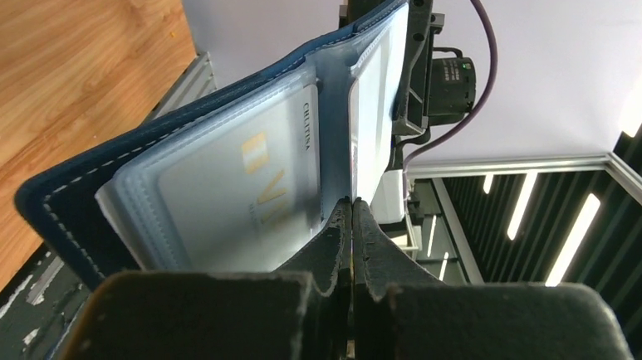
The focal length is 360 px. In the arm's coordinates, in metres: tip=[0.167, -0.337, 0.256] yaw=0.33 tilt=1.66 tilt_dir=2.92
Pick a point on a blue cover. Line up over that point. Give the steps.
Blue cover: at (55, 197)
Where the gripper would land: (314, 209)
Gap right in the picture ≈ -0.007 m
Gap up in the picture ≈ -0.067 m, after correcting for the viewing angle (in raw pixels, the point is above the landing spot)
Picture right, in the arm's axes = (cos(yaw), sin(yaw)) = (cos(0.33), sin(0.33)) = (0.946, 0.324)
Picture up, in the arm's axes = (-sin(yaw), cos(yaw)) = (-0.324, 0.946)
Move = gap right × picture right + gap up × picture up = -0.007 × (0.946, 0.324) + (-0.067) × (-0.324, 0.946) = (0.015, -0.066) m
Target = tip + move = (0.167, -0.337) + (0.015, -0.066) = (0.182, -0.403) m
Length of the move = √(0.015² + (-0.066)²) = 0.068 m
Lined up already (within 0.02 m)? 0.068 ≥ 0.02, so no
